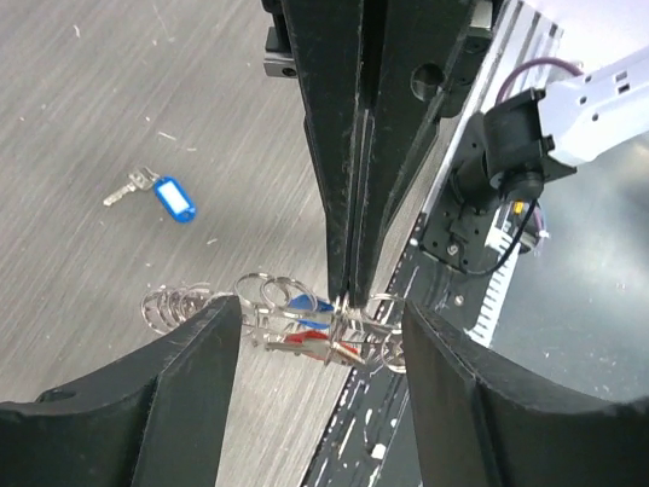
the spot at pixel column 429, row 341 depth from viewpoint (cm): 11
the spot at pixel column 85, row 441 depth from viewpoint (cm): 5
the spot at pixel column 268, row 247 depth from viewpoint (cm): 47
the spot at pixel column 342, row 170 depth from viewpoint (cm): 14
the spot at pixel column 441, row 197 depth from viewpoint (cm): 53
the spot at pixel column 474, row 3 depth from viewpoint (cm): 11
